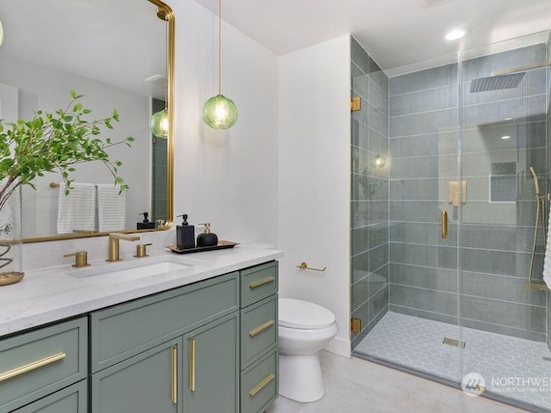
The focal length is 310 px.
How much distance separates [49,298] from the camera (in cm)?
91

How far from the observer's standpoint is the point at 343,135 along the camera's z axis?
2461 mm

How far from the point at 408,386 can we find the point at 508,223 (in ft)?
4.41

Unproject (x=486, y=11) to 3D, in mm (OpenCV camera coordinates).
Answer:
(1461, -1352, 2156)

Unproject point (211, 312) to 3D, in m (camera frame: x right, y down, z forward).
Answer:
(-0.27, 0.45, 1.32)

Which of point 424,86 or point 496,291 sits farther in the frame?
point 424,86

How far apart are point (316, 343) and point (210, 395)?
74 cm

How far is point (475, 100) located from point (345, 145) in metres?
1.01

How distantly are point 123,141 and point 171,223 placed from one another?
0.52 m

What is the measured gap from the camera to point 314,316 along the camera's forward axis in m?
2.00

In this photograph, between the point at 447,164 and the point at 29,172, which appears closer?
the point at 29,172

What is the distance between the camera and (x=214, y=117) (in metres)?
1.95

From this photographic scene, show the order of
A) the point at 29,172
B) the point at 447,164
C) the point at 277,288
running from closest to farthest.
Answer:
1. the point at 29,172
2. the point at 277,288
3. the point at 447,164

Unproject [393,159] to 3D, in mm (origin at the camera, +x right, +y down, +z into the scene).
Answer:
(1120, -446, 2956)

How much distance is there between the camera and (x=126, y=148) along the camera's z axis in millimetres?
1653

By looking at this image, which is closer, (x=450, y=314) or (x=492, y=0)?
(x=492, y=0)

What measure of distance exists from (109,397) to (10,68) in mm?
1319

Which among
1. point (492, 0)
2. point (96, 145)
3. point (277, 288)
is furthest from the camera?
point (492, 0)

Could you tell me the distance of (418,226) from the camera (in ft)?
9.50

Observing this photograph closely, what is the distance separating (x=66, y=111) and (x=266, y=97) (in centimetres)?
161

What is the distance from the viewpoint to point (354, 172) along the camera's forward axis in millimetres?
2502

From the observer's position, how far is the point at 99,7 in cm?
154

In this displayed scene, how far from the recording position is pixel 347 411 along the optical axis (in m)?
1.77
